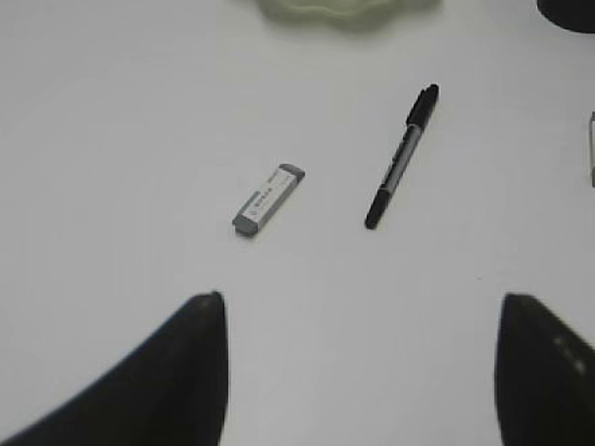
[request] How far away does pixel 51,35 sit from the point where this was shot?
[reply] 55.5 centimeters.
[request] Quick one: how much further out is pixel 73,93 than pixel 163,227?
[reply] 8.0 centimeters.
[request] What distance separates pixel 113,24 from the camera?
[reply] 56.0 centimeters.
